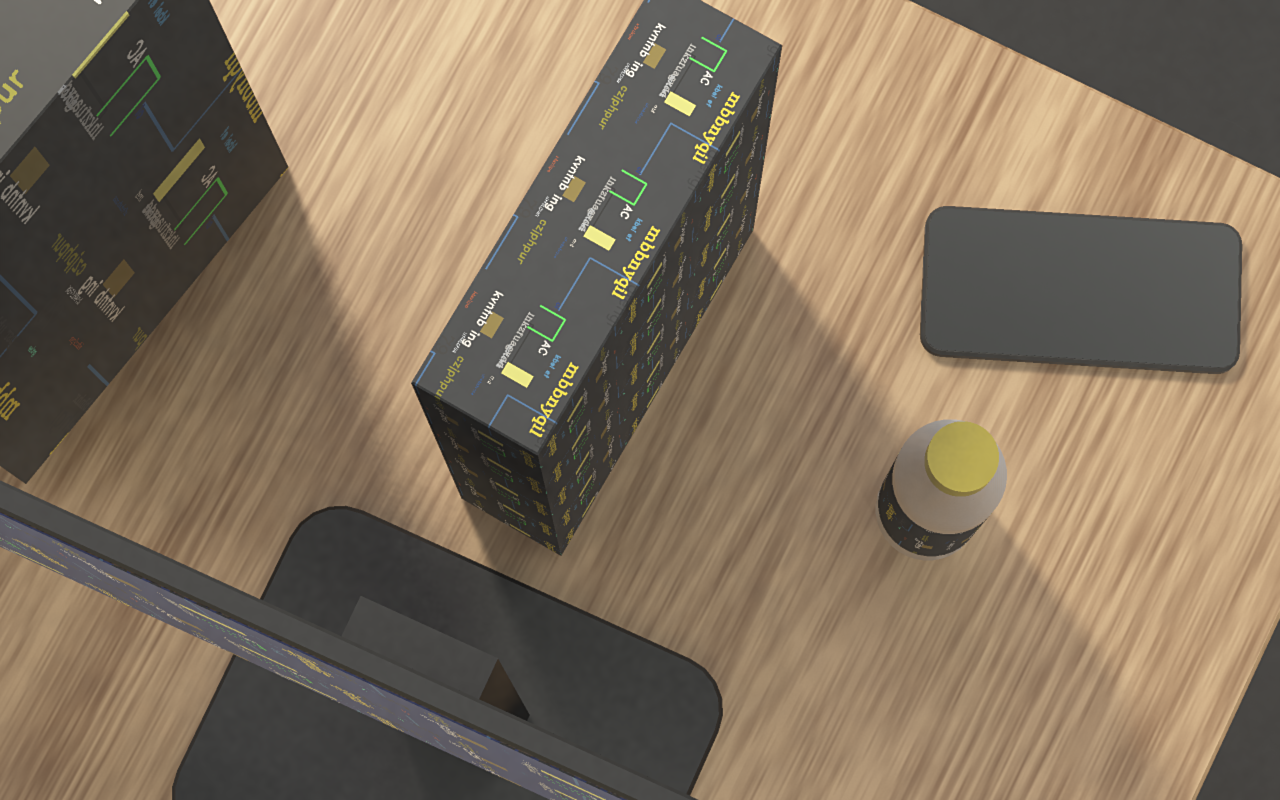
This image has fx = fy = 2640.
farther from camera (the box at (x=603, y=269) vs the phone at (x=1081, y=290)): The phone
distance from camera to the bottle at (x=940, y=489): 1.11 m
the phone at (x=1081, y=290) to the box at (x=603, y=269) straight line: 0.35 m
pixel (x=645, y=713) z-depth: 1.22 m
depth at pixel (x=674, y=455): 1.25 m
